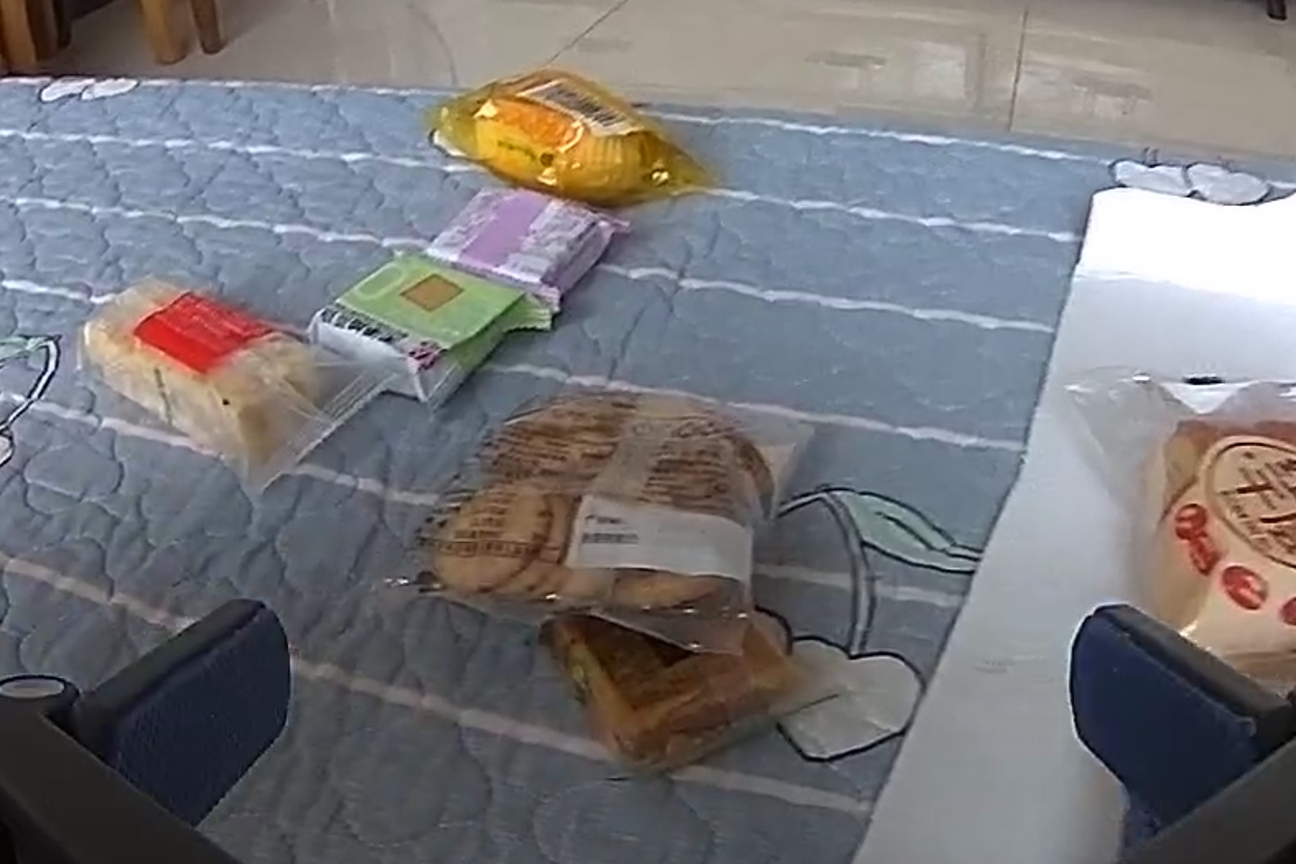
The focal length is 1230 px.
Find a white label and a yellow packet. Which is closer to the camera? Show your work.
White label: pixel (616, 537), depth: about 25.7 cm
Yellow packet: pixel (562, 135), depth: about 44.2 cm
Depths: 25.7 < 44.2
Answer: white label
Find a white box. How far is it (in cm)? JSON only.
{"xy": [992, 818], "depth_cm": 22.7}
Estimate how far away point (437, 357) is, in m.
0.350
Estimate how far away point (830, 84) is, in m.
1.904
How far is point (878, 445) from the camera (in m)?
0.338
